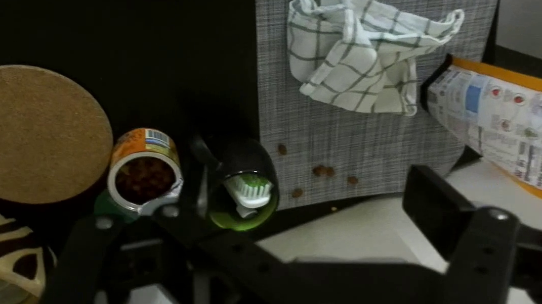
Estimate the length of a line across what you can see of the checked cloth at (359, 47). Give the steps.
True size ~ 12.7 cm
Endpoints: (338, 106), (376, 1)
Apparent size = sqrt((376 - 338)**2 + (106 - 1)**2) = 112 px
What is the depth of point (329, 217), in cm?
61.7
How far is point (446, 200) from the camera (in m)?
0.13
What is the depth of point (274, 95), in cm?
48.8
